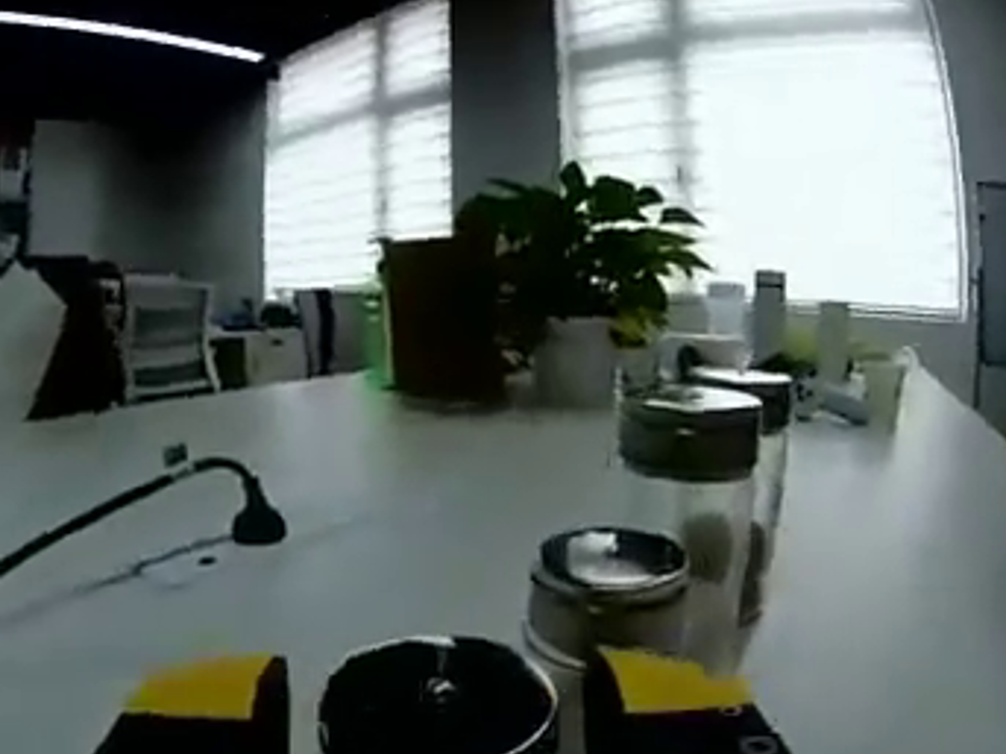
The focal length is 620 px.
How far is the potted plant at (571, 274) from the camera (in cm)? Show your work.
Real span ≈ 35.3 cm
Edge pixels: (470, 201), (653, 333)
Span in the image = √((653 - 470)² + (333 - 201)²) = 226 px
Distance = focal length · real span / span in the image = 620 · 35.3 / 226 = 96.8 cm
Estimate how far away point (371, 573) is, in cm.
34.9
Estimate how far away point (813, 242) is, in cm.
204.9
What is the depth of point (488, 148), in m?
2.926
